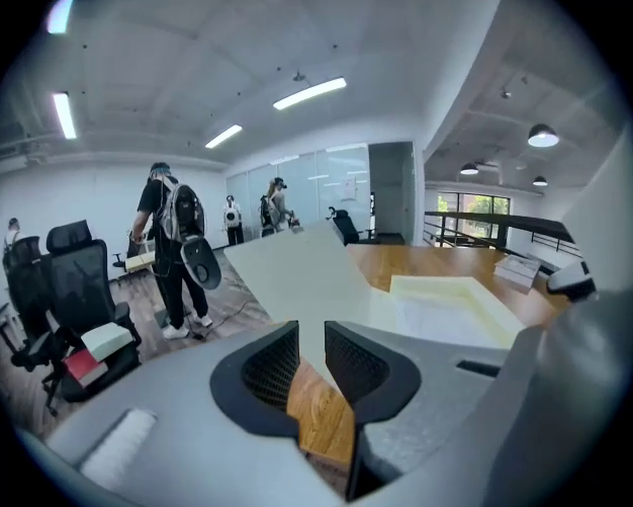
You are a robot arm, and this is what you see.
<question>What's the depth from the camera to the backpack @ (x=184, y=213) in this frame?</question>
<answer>approximately 0.94 m</answer>
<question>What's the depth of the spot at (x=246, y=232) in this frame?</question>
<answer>approximately 4.16 m</answer>
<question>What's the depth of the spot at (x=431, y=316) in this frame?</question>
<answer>approximately 0.29 m</answer>
